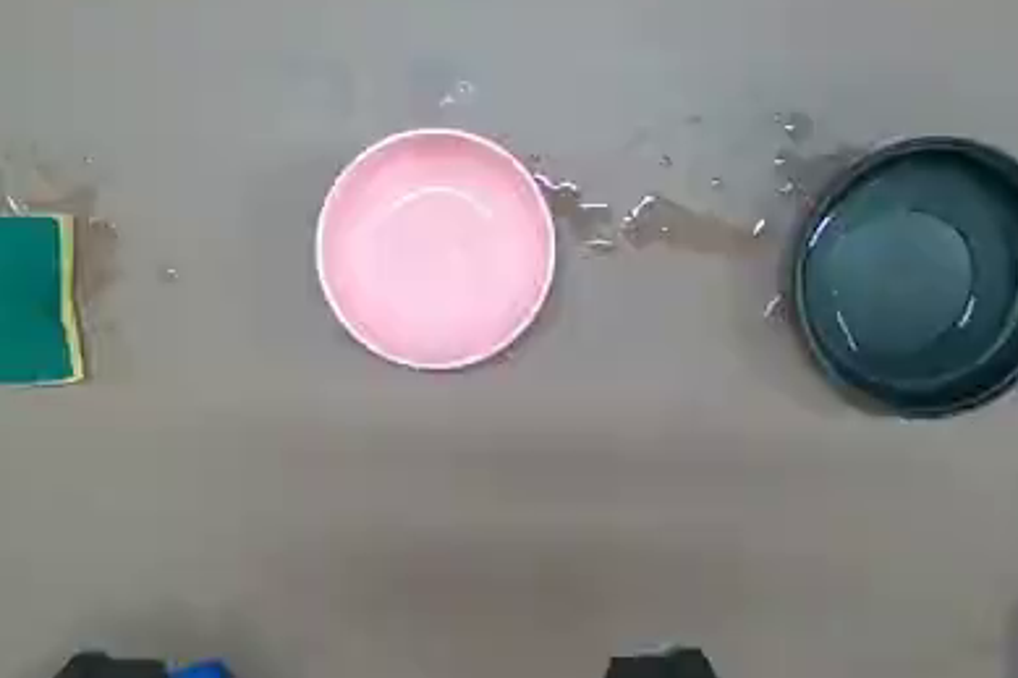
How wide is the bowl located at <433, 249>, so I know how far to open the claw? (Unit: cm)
13.9 cm
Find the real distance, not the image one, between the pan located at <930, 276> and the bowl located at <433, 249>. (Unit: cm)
30.4 cm or so.
